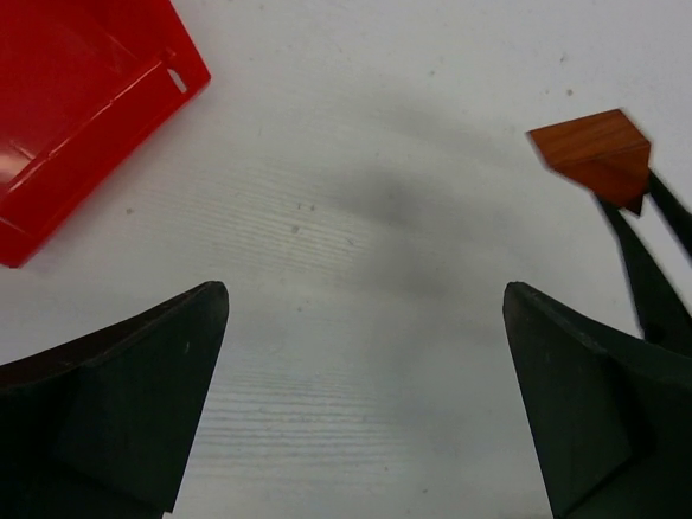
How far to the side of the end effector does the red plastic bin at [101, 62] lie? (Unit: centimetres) 13.3 centimetres to the left
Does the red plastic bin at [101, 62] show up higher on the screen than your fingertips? Yes
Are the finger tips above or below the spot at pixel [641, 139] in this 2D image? Below
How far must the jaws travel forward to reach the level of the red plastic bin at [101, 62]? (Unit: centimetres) About 13.7 centimetres
